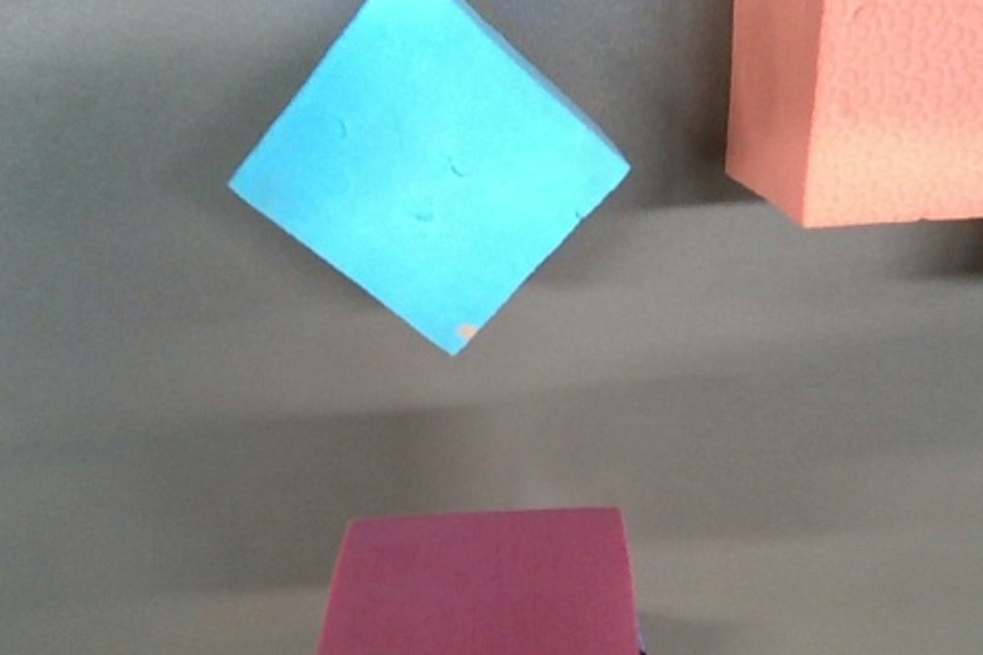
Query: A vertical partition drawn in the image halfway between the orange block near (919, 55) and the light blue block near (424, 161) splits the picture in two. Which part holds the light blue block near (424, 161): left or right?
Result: Left
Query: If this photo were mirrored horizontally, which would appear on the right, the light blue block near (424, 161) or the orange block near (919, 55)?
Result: The light blue block
